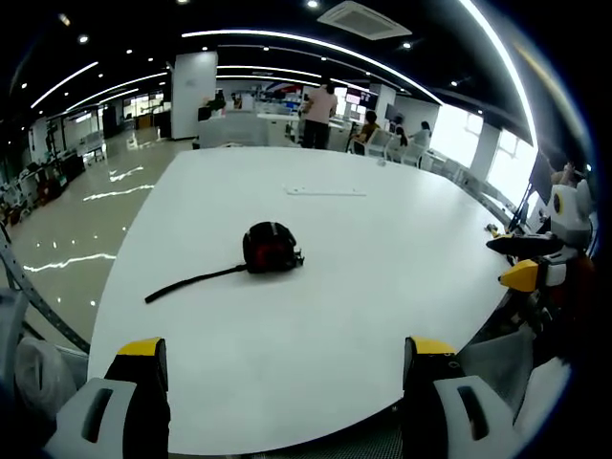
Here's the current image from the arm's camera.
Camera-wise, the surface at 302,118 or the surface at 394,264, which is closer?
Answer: the surface at 394,264
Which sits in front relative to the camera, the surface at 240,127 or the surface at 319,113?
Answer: the surface at 240,127
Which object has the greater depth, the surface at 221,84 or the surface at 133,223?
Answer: the surface at 221,84
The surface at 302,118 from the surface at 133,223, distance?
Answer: around 309.6 centimetres
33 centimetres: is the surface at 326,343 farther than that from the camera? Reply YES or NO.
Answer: NO
